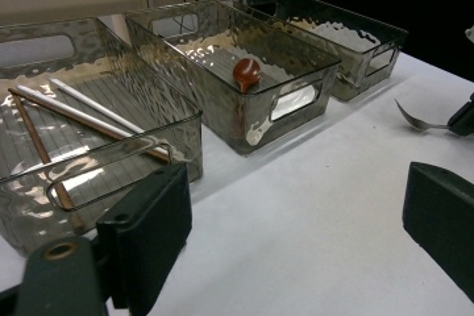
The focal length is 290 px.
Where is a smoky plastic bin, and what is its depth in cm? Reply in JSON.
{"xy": [192, 37], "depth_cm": 47.0}
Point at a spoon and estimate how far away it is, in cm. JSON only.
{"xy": [246, 67], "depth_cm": 40.2}
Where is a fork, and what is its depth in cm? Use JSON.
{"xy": [419, 124], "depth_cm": 38.5}
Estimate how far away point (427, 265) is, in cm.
24.2
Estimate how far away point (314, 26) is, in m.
0.57
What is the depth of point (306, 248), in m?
0.24
